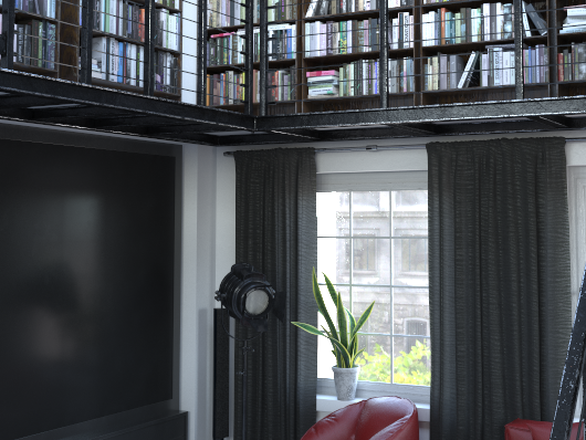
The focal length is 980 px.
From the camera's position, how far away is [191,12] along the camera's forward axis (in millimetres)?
7247

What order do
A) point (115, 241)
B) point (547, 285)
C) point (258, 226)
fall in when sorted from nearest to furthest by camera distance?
point (547, 285), point (115, 241), point (258, 226)

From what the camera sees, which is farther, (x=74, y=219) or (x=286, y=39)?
(x=286, y=39)

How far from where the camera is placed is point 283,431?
23.2 ft

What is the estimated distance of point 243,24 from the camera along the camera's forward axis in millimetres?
7083

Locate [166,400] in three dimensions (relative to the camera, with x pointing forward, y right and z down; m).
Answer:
(7.20, -0.91, 1.29)

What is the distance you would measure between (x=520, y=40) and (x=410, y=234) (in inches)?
75.2

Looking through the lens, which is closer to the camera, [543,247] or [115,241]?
[543,247]

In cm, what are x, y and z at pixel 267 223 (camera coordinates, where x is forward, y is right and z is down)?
(721, -19, 2)

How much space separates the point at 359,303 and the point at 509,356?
123 cm

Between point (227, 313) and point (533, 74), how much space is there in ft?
8.40

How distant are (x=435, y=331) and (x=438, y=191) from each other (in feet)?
3.03

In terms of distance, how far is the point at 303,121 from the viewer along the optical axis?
6.11 m

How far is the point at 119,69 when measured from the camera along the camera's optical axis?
6122 mm

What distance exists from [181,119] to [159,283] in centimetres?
184

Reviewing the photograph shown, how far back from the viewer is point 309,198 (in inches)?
277

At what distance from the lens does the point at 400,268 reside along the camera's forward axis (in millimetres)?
6938

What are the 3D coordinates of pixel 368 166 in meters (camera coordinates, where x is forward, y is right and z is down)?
(6.90, 0.54, -0.38)

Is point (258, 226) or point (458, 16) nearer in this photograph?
point (458, 16)

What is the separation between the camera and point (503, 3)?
20.8ft

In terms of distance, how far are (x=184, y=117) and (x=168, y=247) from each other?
1846mm

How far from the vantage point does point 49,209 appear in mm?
6144

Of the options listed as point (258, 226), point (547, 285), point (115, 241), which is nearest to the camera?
point (547, 285)
